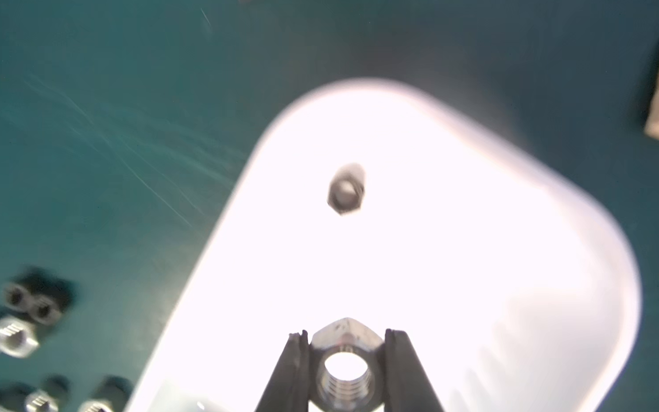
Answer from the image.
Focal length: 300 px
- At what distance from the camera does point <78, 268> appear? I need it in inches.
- Around 7.7 inches.
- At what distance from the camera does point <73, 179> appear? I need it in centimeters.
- Around 18.9 centimeters.
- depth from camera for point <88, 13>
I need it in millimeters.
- Around 176 millimeters.
